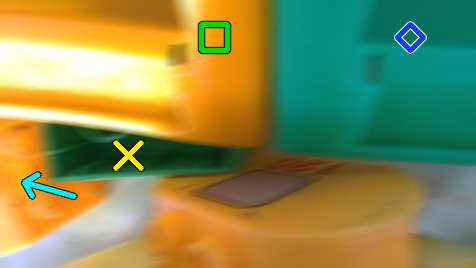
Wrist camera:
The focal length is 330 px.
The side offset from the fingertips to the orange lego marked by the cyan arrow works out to 63 millimeters left.
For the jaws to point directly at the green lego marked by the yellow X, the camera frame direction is up.
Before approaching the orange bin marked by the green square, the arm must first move 10 millimeters left and 63 millimeters up.
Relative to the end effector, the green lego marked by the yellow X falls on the left.
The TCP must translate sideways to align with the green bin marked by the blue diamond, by 18 millimeters right.
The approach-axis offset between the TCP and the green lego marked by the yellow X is 10 millimeters.
